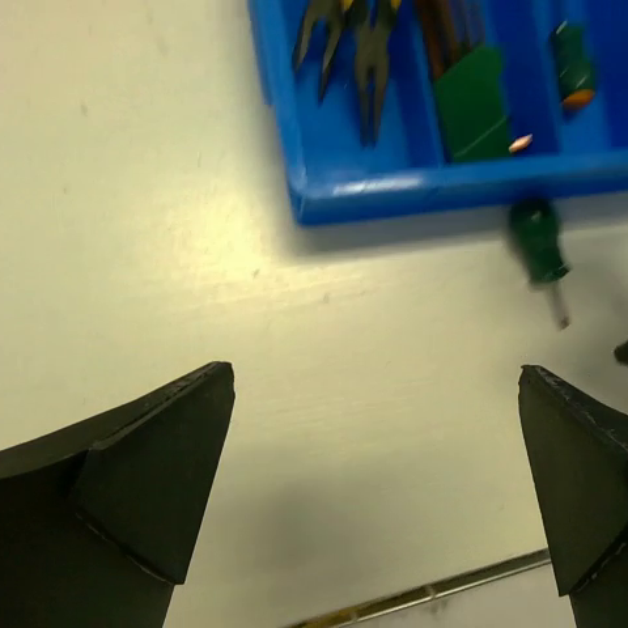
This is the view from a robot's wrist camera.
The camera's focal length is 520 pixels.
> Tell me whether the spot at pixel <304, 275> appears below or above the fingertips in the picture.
Above.
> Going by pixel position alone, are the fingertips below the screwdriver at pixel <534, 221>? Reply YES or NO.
YES.
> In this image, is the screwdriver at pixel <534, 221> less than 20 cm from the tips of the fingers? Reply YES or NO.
NO.
